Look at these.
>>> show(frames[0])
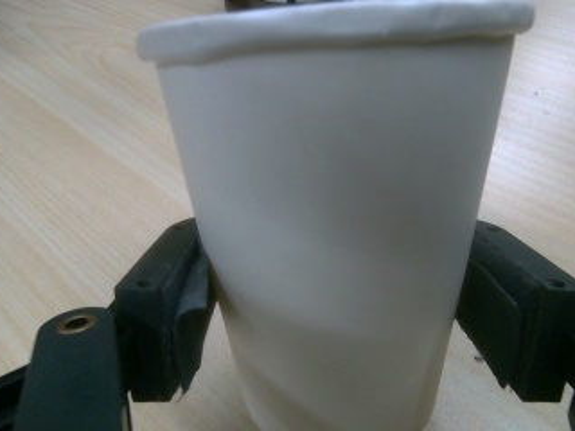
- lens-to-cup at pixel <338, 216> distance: 5.6 centimeters
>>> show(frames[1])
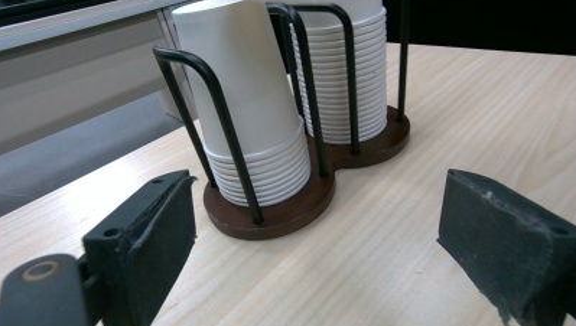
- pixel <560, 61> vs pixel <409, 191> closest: Pixel <409, 191>
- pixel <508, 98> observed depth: 31.3 centimeters
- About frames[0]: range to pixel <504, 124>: 20.4 centimeters
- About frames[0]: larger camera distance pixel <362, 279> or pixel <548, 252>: Pixel <548, 252>
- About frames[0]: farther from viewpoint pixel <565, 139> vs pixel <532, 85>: Pixel <532, 85>
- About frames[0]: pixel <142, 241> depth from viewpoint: 16.5 centimeters
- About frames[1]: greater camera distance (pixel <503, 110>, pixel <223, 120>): Pixel <503, 110>
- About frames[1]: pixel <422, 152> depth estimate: 26.5 centimeters
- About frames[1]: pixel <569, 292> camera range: 6.2 centimeters
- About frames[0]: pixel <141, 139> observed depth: 21.1 centimeters
